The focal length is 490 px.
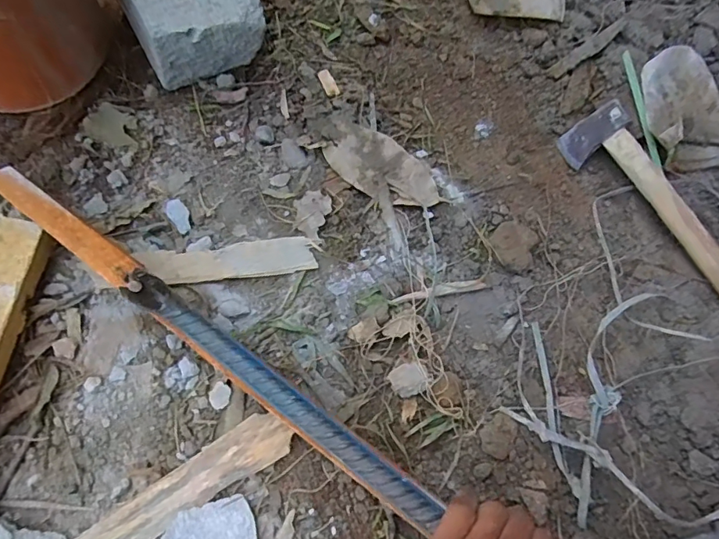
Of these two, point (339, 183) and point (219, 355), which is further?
point (339, 183)

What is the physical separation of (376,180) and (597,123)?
25.2 centimetres

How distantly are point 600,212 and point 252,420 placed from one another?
16.95 inches

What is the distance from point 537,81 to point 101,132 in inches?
19.65

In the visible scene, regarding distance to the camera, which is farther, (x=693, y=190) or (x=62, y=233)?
(x=693, y=190)

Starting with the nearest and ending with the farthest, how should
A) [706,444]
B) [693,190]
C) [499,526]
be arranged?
[499,526], [706,444], [693,190]

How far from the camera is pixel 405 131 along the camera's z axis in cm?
56.3

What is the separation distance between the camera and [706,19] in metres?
0.607

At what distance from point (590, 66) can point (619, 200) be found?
0.178 metres

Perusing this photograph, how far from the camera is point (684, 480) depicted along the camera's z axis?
446 mm

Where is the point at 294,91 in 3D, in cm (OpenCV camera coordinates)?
(-7.5, -20.6, 57.1)

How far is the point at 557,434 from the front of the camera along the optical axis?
0.446 meters

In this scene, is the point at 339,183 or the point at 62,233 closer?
the point at 62,233

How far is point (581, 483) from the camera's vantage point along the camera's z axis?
0.442 m

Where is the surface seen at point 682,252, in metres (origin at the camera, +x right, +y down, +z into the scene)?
(0.336, -0.018, 0.506)

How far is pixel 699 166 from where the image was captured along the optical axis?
555mm

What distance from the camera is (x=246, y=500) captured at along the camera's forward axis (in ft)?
1.453

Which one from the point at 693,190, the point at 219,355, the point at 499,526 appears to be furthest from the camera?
the point at 693,190

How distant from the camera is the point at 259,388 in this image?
0.390 metres

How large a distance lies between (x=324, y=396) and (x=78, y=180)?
0.337 m

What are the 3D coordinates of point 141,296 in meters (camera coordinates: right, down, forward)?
(-0.168, 0.021, 0.387)

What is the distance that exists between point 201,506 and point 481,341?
0.990 feet

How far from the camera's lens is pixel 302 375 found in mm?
478
